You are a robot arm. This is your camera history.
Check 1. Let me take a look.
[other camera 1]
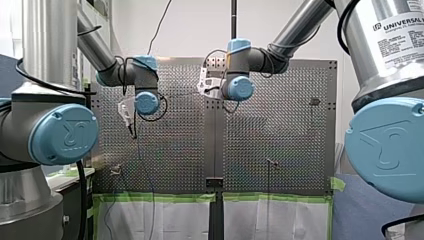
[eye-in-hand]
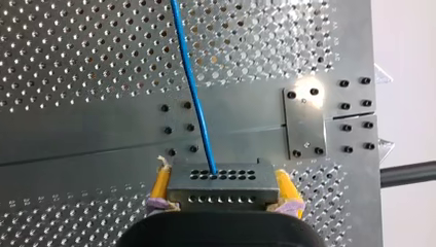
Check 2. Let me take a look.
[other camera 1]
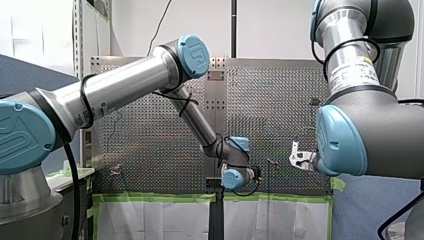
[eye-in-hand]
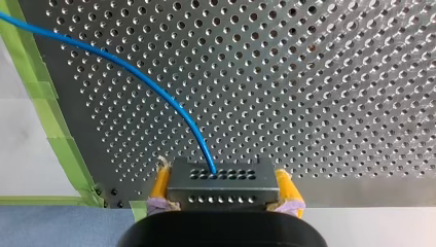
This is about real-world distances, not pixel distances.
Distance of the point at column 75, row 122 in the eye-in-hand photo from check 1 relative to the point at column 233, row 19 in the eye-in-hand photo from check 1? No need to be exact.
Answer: Roughly 25 centimeters
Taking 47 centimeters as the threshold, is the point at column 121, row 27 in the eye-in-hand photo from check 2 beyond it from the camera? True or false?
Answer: False
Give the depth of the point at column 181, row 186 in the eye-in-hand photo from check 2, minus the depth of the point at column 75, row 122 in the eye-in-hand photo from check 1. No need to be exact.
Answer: -30 centimeters
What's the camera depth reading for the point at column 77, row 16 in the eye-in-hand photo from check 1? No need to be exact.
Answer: Roughly 39 centimeters
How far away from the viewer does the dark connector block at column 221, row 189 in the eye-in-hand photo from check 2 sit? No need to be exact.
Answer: Roughly 11 centimeters
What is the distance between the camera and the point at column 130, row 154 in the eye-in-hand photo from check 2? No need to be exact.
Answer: Roughly 47 centimeters
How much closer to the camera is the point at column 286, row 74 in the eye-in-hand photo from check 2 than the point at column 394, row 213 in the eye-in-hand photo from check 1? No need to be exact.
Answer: 12 centimeters
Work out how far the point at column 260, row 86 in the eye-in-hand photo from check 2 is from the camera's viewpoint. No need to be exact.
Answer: Roughly 38 centimeters
